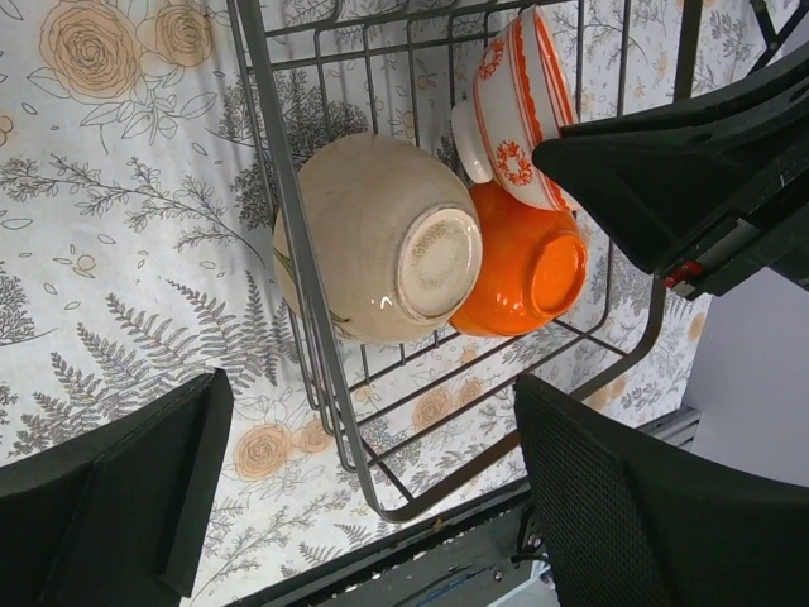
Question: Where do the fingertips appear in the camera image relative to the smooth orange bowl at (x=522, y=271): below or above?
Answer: In the camera image, the fingertips are below the smooth orange bowl at (x=522, y=271).

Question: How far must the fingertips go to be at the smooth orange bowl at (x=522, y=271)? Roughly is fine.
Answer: 21 cm, roughly.

